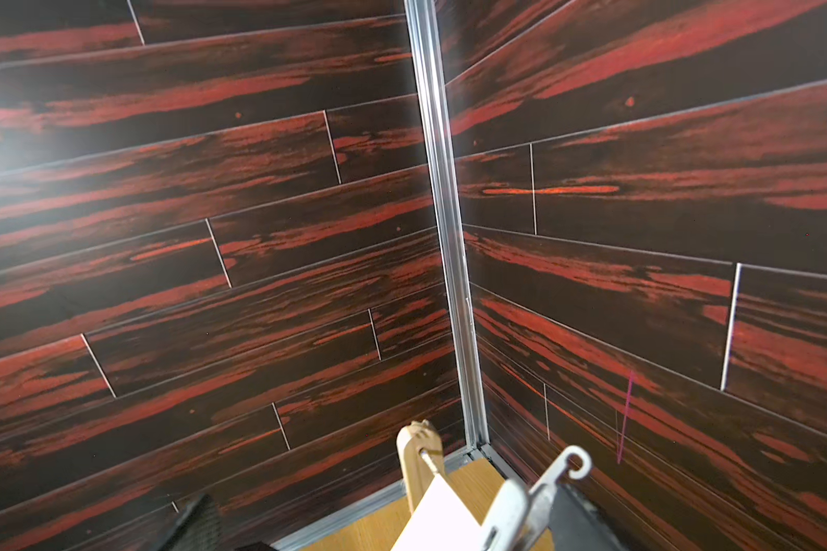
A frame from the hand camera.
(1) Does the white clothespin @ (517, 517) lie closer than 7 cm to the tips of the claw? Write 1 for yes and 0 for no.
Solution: 0
